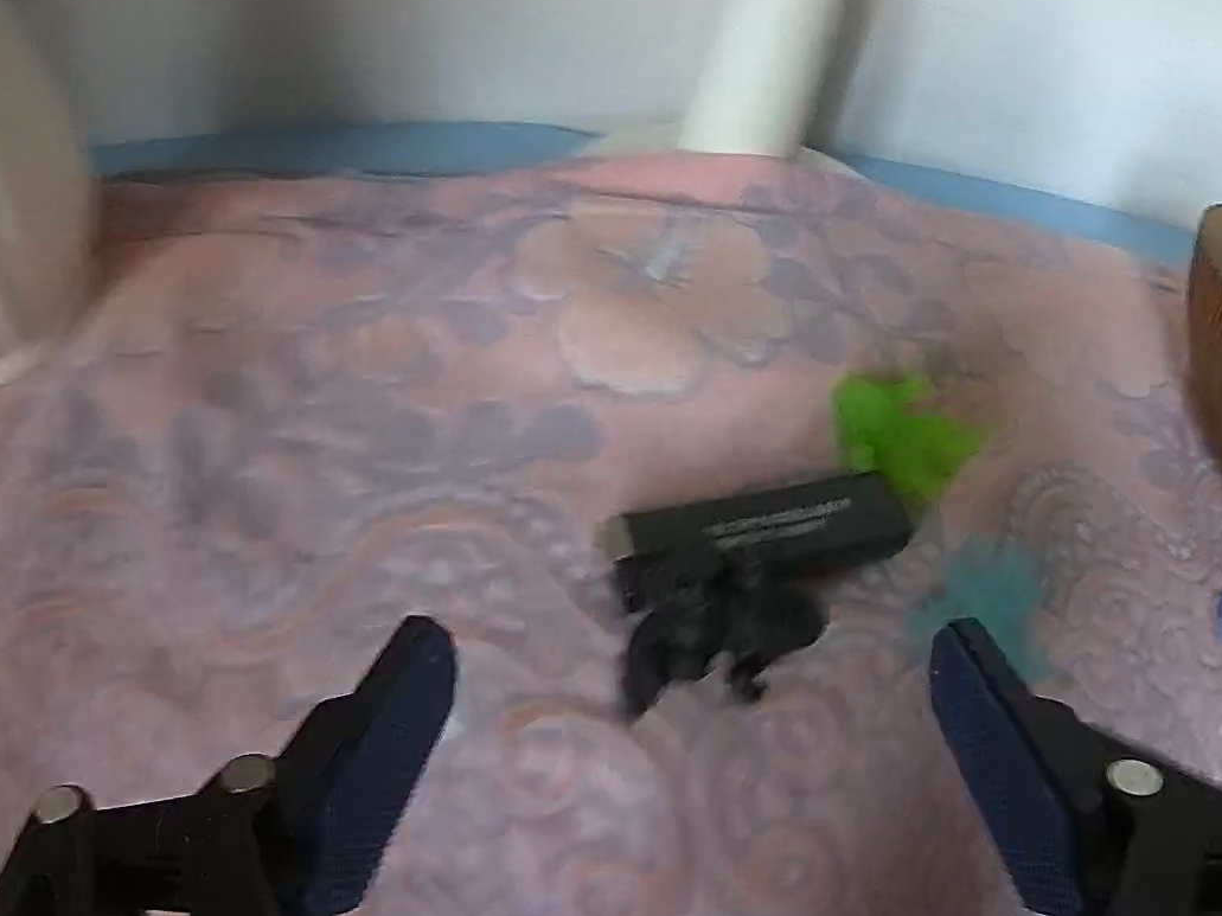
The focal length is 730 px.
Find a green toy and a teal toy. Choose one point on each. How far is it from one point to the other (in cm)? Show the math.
Green toy: pixel (896, 428), depth: about 19.7 cm
Teal toy: pixel (986, 589), depth: about 18.5 cm
Difference in the image plane: about 5.0 cm
Depth difference = 19.7 - 18.5 = 1.2 cm
Distance = sqrt(difference in the image plane^2 + depth difference^2) = sqrt(5.0^2 + 1.2^2) = 5.1 cm
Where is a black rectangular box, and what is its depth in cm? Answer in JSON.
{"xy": [761, 531], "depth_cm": 17.1}
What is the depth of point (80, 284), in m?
0.176
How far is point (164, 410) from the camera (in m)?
0.163
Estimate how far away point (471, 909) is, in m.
0.115
